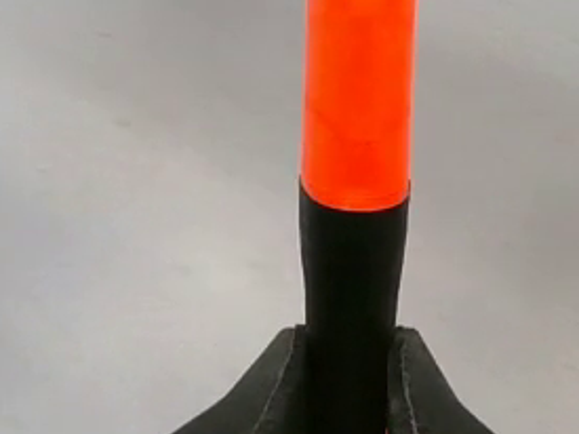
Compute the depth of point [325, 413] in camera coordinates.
I'd say 12.9 centimetres.
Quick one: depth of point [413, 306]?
I'd estimate 31.8 centimetres.
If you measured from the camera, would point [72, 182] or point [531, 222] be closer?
Point [531, 222], by the look of it.
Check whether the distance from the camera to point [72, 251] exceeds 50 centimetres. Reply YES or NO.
NO
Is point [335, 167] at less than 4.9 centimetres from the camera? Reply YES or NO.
NO
